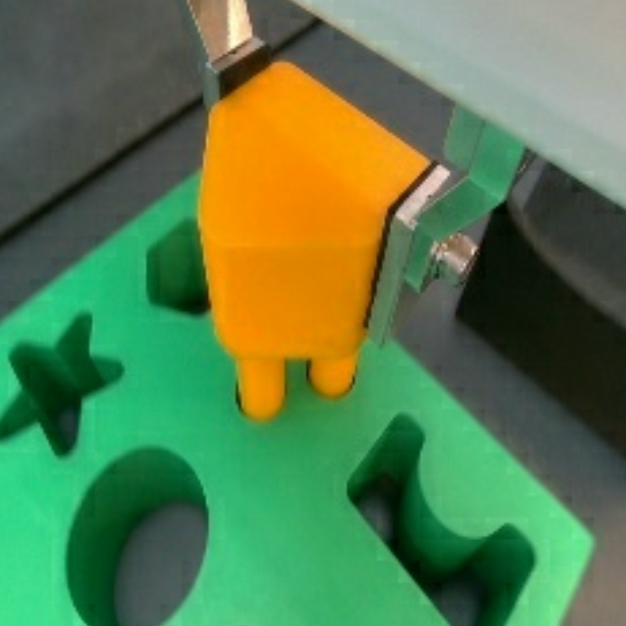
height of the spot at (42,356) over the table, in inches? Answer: 1.7
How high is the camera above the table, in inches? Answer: 8.4
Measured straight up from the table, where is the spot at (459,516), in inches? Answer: 1.9
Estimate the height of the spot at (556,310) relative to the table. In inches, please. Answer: 1.7
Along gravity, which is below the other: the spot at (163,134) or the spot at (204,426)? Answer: spot at (163,134)
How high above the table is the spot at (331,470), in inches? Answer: 1.9
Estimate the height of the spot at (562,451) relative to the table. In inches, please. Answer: 0.0
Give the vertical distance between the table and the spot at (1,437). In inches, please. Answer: 1.8
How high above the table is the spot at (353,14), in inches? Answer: 7.0
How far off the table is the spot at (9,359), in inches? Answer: 1.9
